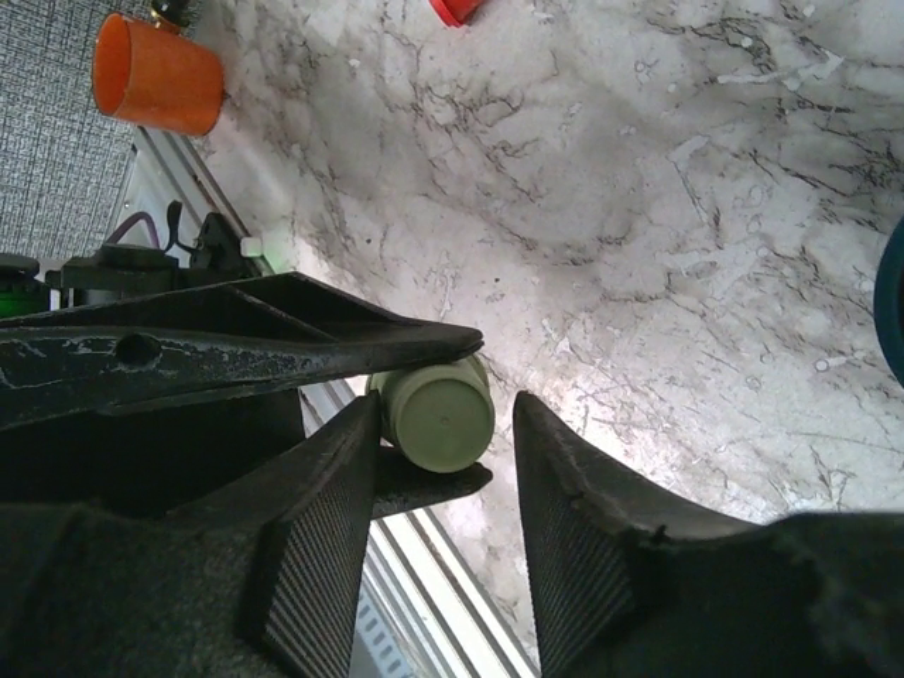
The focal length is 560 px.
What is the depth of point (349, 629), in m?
0.094
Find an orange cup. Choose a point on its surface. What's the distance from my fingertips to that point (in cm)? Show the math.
Where the fingertips would meet: at (433, 409), depth ≈ 14.9 cm
Orange cup: at (158, 78), depth ≈ 46.6 cm
Forward = object depth - fingertip depth = 46.6 - 14.9 = 31.7 cm
Right of the fingertips ≈ -24.6 cm
Down from the fingertips ≈ -24.2 cm
Total distance = sqrt(forward^2 + right^2 + down^2) = sqrt(31.7^2 + (-24.6)^2 + (-24.2)^2) = 46.9 cm
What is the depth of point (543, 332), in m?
0.313
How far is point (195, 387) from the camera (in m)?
0.129
